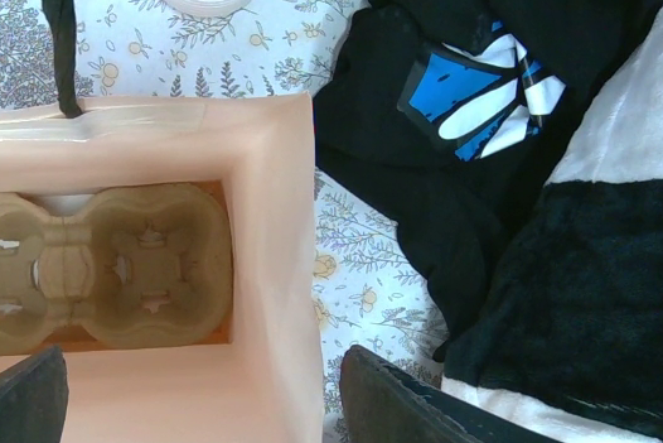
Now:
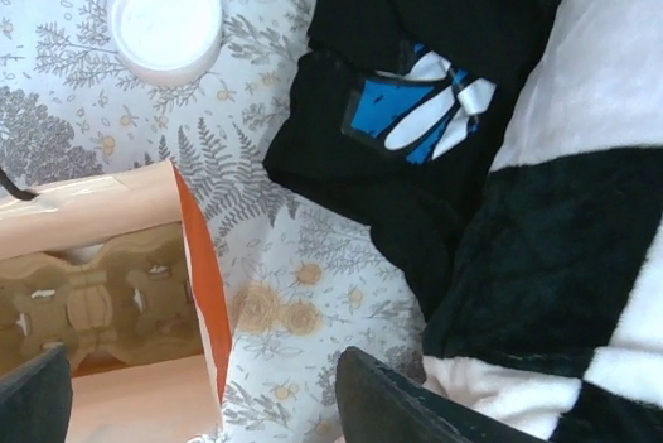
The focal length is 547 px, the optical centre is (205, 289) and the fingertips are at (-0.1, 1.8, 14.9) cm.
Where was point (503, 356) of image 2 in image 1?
[568, 400]
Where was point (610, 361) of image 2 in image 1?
out of view
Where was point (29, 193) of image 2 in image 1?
[76, 108]
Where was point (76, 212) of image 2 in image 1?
[97, 149]
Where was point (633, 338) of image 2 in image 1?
out of view
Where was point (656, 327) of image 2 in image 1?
out of view
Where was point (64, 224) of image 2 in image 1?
[68, 161]
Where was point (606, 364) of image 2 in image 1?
out of view
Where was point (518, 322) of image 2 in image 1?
[588, 363]
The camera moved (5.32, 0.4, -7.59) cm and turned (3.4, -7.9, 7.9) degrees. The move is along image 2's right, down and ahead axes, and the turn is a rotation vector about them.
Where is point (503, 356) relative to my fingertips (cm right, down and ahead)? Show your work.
Match in image 1: (568, 400)
Lens distortion: small
Without the rotation = (568, 400) rotated by (-3.4, 7.9, -7.9) degrees = (710, 386)
Shift in x = 710 − 503 = 207 px
Pixels from centre = 710 − 205 = 505 px
Depth = (focal length × move right − pixels from centre × move ahead) / shift = (547 × 5.32 − 505 × (-7.59)) / 207 = (2910.04 − (-3832.95)) / 207 = 6742.99 / 207 = 32.6 cm
Right of the camera ≈ 17.9 cm
Down from the camera ≈ 4.1 cm
Offset = (right, down, depth) − fingertips = (17.9, 4.1, 32.6) − (-0.1, 1.8, 14.9) = (18.0, 2.3, 17.7) cm
Between the fingers? no
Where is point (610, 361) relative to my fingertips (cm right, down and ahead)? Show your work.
Match in image 1: out of view, so can't triangulate
Depth ≈ 28.7 cm
Right of the camera ≈ 21.6 cm
Down from the camera ≈ 3.9 cm
Offset = (right, down, depth) − fingertips = (21.6, 3.9, 28.7) − (-0.1, 1.8, 14.9) = (21.7, 2.1, 13.8) cm
Between the fingers? no
